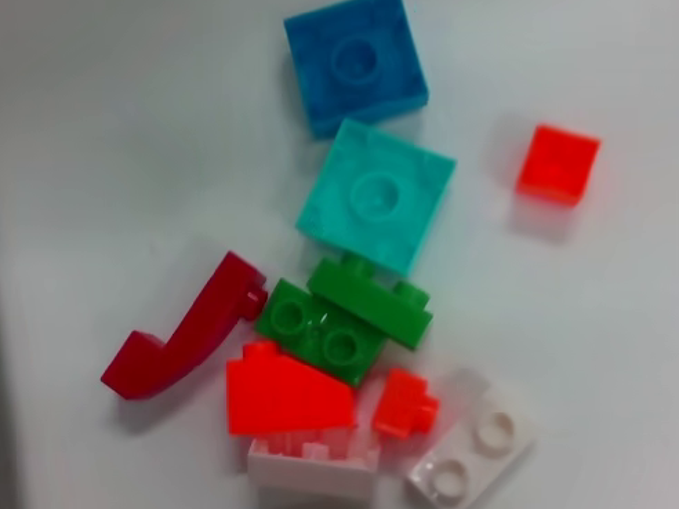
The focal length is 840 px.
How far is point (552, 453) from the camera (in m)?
0.21
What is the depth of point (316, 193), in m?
0.22
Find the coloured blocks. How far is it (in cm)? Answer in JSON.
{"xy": [358, 288], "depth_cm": 20.8}
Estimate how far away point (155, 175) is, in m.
0.24
